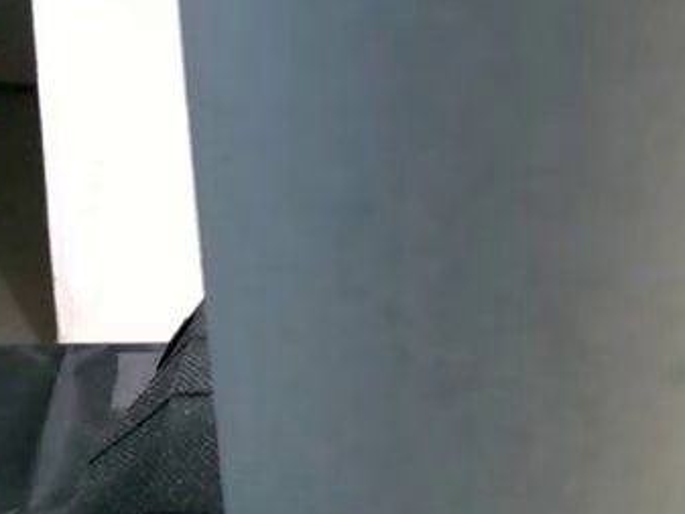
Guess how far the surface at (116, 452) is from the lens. 7.3 centimetres.
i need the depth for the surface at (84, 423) 43.0 centimetres.
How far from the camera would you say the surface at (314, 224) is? 4.9 centimetres.
